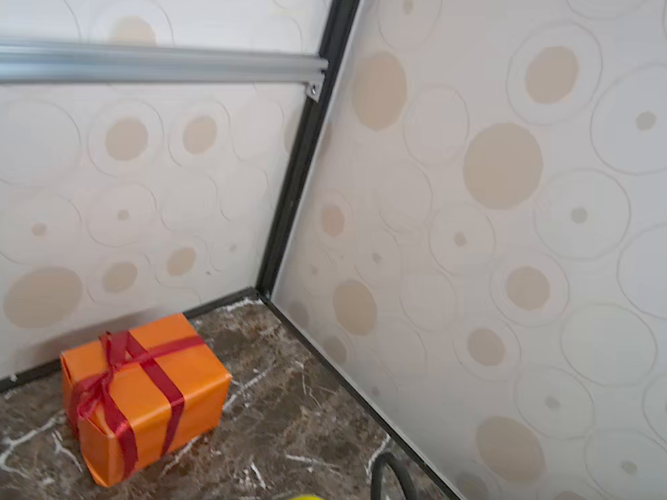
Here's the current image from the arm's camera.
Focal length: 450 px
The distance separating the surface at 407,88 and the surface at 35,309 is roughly 623 mm.
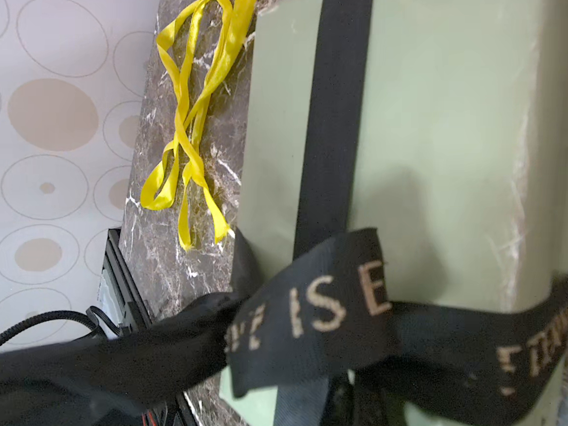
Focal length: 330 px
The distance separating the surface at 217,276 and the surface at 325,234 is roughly 235 mm.
